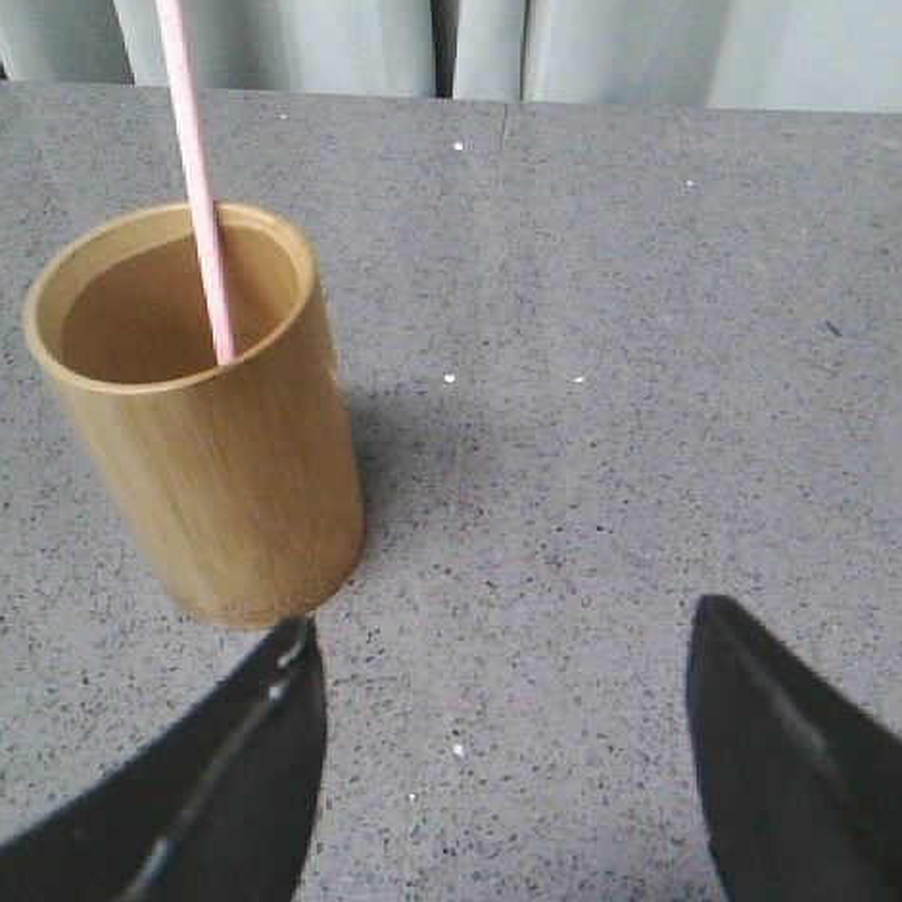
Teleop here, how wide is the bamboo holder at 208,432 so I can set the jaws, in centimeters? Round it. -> The real-world width of the bamboo holder at 208,432 is close to 7 cm.
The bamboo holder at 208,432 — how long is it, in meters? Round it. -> Measured along its longest side, the bamboo holder at 208,432 is about 0.14 m.
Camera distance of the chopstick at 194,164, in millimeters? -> Relative to the camera, the chopstick at 194,164 sits at a depth of 282 mm.
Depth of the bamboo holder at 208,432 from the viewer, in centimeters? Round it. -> The bamboo holder at 208,432 is at a depth of 25 cm.
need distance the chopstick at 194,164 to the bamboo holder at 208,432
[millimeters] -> A string stretched from the chopstick at 194,164 to the bamboo holder at 208,432 would measure 85 mm.
